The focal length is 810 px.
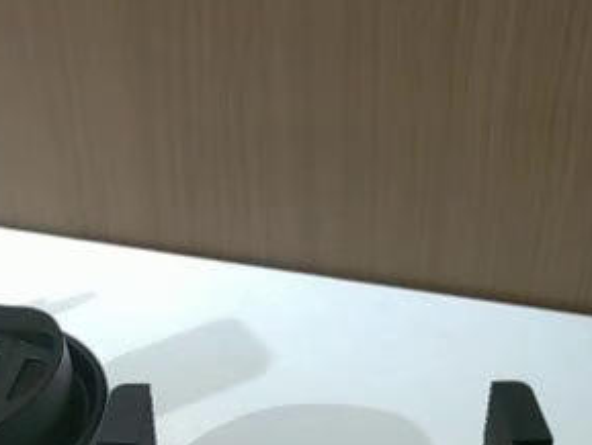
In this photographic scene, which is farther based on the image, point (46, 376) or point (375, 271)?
point (375, 271)

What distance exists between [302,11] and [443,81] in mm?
79

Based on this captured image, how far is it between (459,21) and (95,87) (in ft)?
0.69

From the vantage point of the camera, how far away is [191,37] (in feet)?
1.42

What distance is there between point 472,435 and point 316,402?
0.231 feet

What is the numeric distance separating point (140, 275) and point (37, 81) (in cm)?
13.0

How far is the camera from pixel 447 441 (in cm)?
34.8

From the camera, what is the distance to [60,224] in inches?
20.54

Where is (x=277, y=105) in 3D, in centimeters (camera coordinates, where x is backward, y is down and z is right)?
(-43.6, -6.2, -1.0)

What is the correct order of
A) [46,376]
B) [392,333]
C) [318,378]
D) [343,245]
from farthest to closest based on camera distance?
[343,245]
[392,333]
[318,378]
[46,376]

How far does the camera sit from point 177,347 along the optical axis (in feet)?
1.35

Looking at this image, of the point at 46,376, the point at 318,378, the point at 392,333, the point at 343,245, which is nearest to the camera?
the point at 46,376

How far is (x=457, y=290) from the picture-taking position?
45.8 centimetres

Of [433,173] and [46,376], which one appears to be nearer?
[46,376]

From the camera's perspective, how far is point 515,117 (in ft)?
1.32

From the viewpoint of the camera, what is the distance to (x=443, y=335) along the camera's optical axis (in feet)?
1.38

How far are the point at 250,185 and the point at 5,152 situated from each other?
165mm

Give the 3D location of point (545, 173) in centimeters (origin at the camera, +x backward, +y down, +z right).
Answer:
(-41.1, -2.5, 12.5)

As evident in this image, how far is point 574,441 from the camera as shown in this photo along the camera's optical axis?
0.35m

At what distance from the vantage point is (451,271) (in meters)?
0.45

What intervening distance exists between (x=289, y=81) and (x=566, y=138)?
14.2 centimetres

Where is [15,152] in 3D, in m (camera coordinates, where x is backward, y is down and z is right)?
(-0.504, -0.044, -0.177)

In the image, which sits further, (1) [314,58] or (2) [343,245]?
(2) [343,245]
